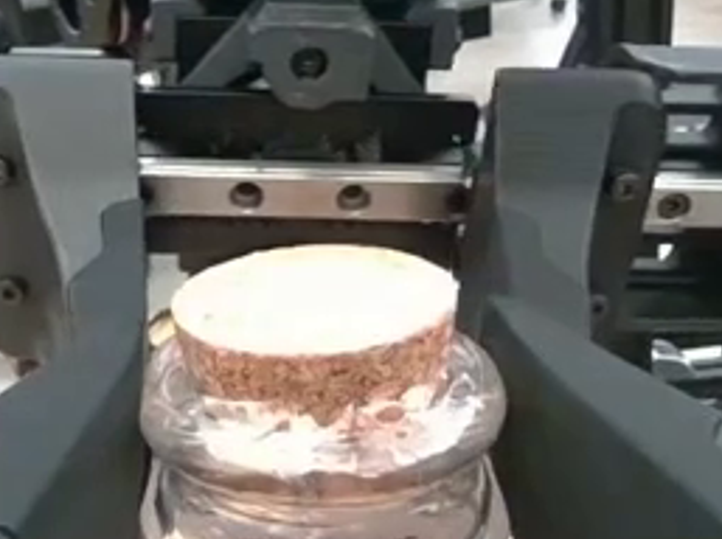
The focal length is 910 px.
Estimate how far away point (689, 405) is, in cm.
7.7
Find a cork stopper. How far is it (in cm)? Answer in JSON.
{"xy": [313, 324], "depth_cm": 8.7}
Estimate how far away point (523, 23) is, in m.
3.73
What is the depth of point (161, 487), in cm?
9.2
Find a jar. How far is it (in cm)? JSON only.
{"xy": [324, 523], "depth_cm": 8.2}
